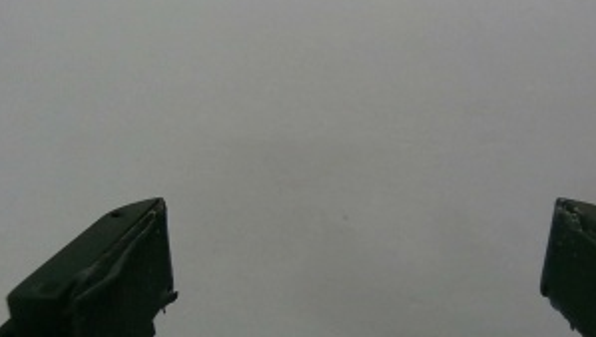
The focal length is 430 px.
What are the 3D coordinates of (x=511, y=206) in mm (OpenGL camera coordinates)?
(81, -14, -160)

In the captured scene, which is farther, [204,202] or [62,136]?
[62,136]

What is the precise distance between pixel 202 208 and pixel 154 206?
7.7cm

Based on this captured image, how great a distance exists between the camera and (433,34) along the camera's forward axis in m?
0.224

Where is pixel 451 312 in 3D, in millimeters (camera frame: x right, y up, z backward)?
(50, -47, -138)

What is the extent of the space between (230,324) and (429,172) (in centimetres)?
9.5

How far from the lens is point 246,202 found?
168 millimetres

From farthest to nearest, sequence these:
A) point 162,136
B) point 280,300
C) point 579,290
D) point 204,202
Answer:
point 162,136 > point 204,202 > point 280,300 > point 579,290

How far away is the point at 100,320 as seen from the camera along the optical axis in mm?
66

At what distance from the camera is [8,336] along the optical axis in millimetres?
62

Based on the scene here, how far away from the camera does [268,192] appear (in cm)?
17.0

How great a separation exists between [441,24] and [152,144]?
15.8cm

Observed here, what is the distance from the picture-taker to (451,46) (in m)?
0.217

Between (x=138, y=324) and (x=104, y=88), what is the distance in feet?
0.525

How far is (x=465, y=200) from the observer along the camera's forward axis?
0.535 feet

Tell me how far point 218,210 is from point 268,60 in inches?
3.43

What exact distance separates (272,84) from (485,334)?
0.453ft

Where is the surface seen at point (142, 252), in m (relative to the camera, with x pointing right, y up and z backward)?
(-0.029, -0.016, -0.081)

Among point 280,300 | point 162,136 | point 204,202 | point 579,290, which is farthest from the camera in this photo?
point 162,136

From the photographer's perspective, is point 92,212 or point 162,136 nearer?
point 92,212

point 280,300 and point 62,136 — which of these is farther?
point 62,136

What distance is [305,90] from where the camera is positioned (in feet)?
0.667

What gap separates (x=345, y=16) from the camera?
9.30 inches
